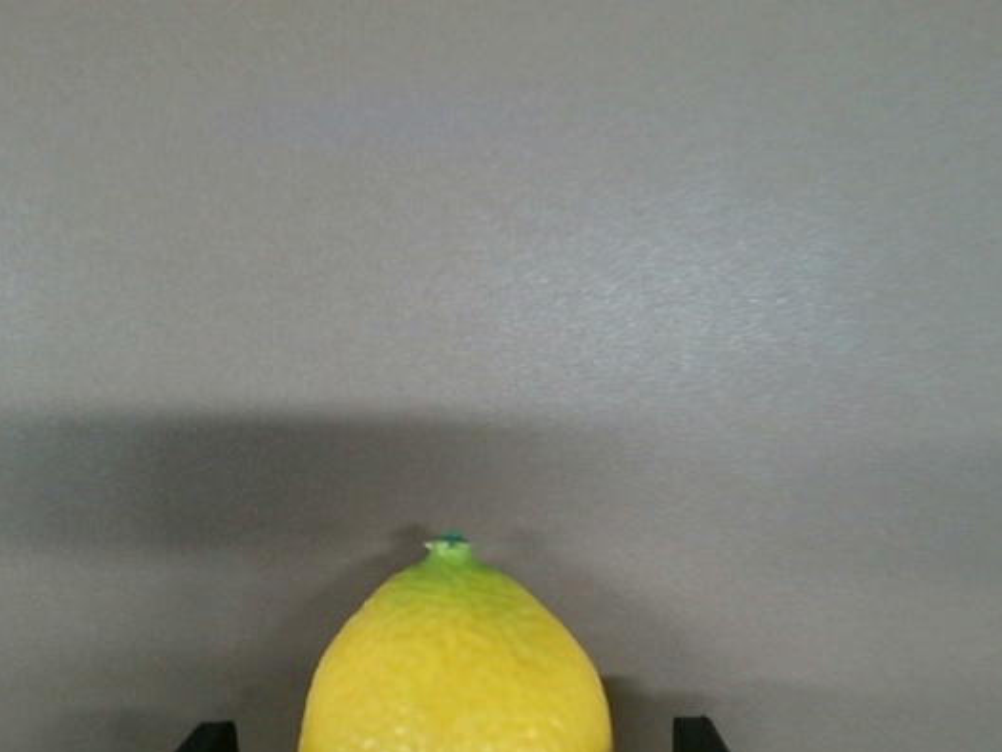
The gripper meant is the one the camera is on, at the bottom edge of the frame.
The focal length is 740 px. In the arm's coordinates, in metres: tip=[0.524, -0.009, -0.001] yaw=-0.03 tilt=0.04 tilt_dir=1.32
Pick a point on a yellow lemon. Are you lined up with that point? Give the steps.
Yellow lemon: at (457, 735)
Where the gripper would land: (457, 729)
Gap right in the image ≈ 0.002 m
Gap up in the image ≈ 0.020 m
Image right, in the arm's axes = (cos(yaw), sin(yaw)) = (cos(-0.03), sin(-0.03)) = (1.000, -0.030)
Image up, in the arm's axes = (-sin(yaw), cos(yaw)) = (0.030, 1.000)
Move = gap right · image right + gap up · image up = 0.002 · (1.000, -0.030) + 0.020 · (0.030, 1.000) = (0.003, 0.020) m
Target = tip + move = (0.524, -0.009) + (0.003, 0.020) = (0.527, 0.011) m
Length of the move = √(0.003² + 0.020²) = 0.02022 m
Lined up (within 0.02 m)? 0.02022 ≥ 0.02, so no
